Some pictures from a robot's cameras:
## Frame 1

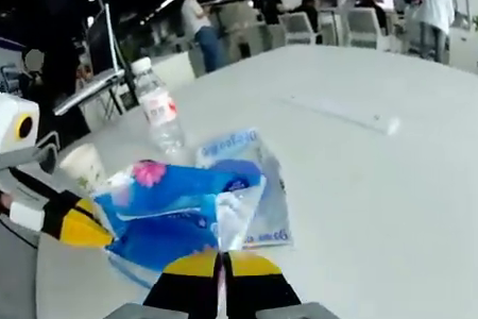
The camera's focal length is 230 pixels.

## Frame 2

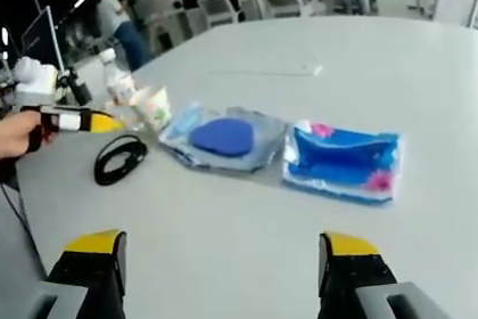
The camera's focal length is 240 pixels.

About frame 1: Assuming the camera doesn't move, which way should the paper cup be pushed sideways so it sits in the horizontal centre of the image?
right
